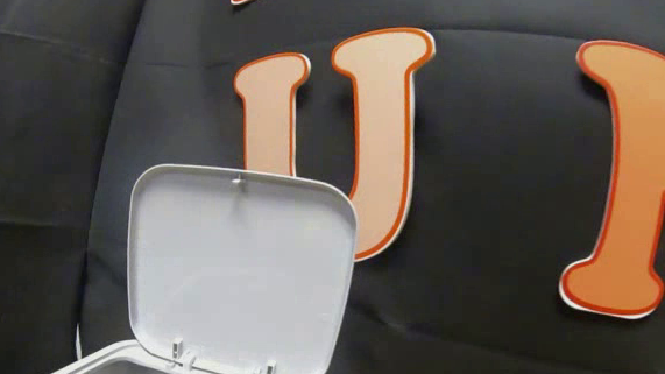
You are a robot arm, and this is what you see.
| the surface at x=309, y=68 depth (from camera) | 491mm |
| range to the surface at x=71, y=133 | 635mm |
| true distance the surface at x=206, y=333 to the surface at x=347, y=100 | 345mm |
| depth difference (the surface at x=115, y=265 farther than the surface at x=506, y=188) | 244mm |
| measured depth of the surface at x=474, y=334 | 366mm |
